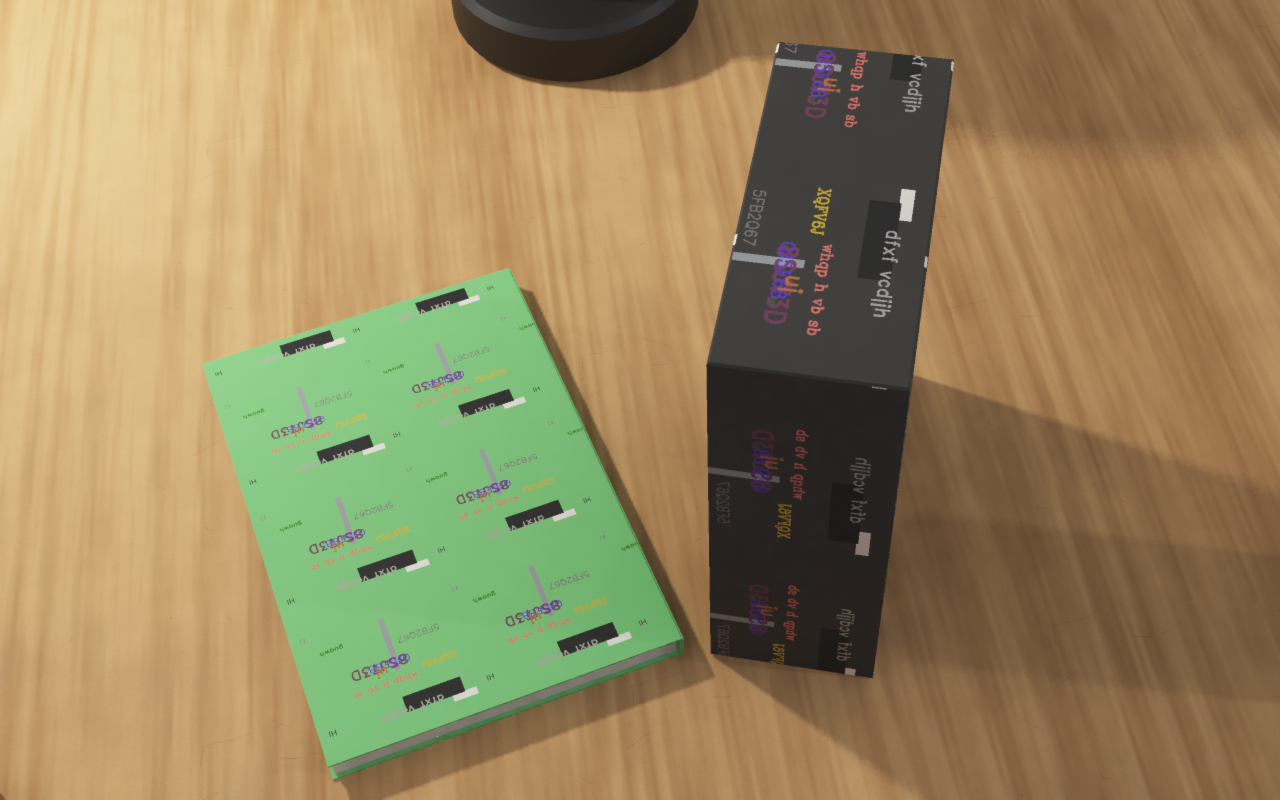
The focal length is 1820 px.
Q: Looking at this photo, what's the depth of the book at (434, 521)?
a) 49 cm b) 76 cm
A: b) 76 cm
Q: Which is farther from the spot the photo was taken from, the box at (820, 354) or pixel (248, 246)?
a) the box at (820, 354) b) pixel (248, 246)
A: b) pixel (248, 246)
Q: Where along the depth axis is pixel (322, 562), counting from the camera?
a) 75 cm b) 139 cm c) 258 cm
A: a) 75 cm
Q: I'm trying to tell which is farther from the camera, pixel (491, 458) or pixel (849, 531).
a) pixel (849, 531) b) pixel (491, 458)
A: b) pixel (491, 458)
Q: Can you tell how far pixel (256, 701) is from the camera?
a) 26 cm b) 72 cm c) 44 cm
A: b) 72 cm
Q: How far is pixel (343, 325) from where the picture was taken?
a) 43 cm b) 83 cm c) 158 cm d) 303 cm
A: b) 83 cm
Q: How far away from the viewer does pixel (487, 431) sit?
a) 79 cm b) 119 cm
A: a) 79 cm
